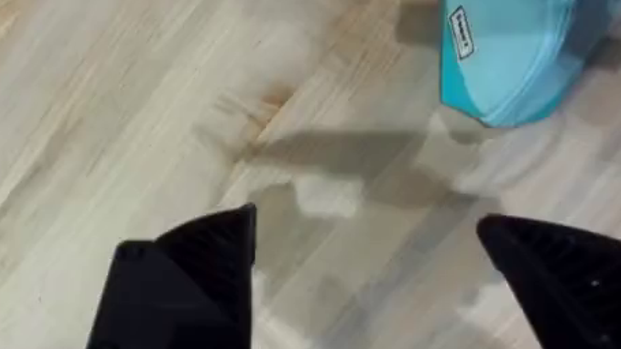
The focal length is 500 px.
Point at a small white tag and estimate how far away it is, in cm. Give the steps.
Pixel: (461, 36)
Endpoints: (456, 9), (467, 57)
Apparent size = sqrt((467 - 456)^2 + (57 - 9)^2) = 49 px
True size ≈ 3.3 cm
Distance from the camera = focal length * true size / apparent size = 500 * 3.3 / 49 = 33.7 cm
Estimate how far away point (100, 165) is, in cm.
41.9
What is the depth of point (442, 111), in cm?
37.1
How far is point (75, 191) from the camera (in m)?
0.42
